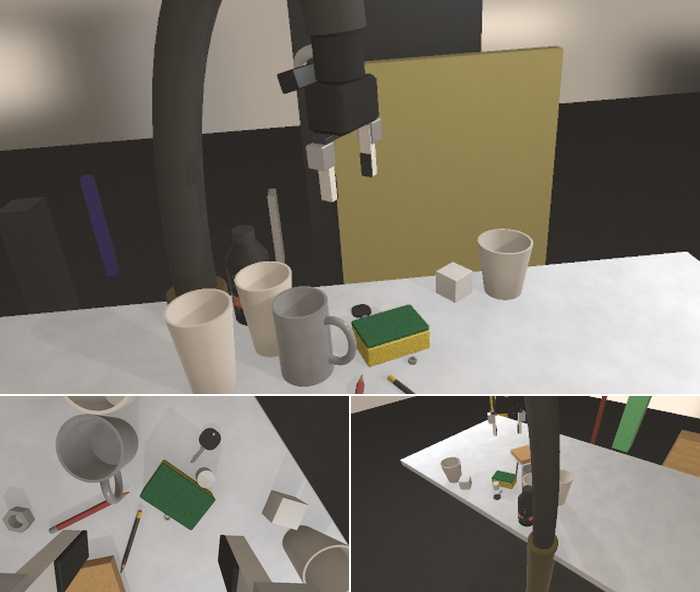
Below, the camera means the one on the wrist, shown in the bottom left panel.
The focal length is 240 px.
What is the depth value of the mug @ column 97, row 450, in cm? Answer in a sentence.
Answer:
The distance between the lens and the mug @ column 97, row 450 is 32.1 centimeters.
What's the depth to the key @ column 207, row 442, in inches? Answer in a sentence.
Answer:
In camera coordinates, the key @ column 207, row 442 has a depth of 12.6 inches.
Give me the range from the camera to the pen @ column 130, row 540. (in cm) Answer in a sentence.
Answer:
From the lens, the pen @ column 130, row 540 is about 35.6 centimeters away.
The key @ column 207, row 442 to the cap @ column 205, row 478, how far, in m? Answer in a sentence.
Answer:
A straight line from the key @ column 207, row 442 to the cap @ column 205, row 478 would be 0.050 meters long.
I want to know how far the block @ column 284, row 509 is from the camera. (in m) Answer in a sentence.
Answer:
The camera sees the block @ column 284, row 509 at a depth of 0.311 meters.
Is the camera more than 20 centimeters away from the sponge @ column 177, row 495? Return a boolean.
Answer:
True
